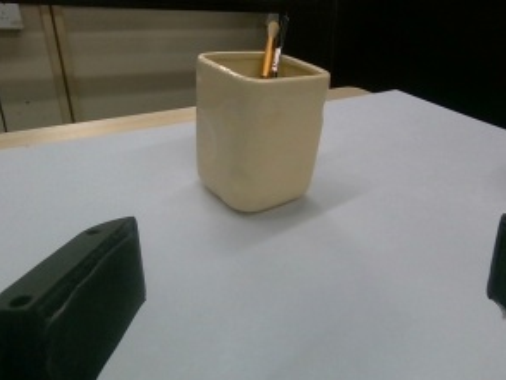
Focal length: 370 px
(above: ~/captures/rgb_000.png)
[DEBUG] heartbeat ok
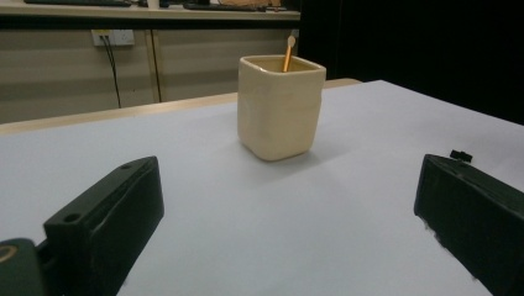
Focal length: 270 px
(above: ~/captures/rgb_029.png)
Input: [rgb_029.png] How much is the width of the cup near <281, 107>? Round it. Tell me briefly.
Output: Measured across, the cup near <281, 107> comes to 10 centimetres.
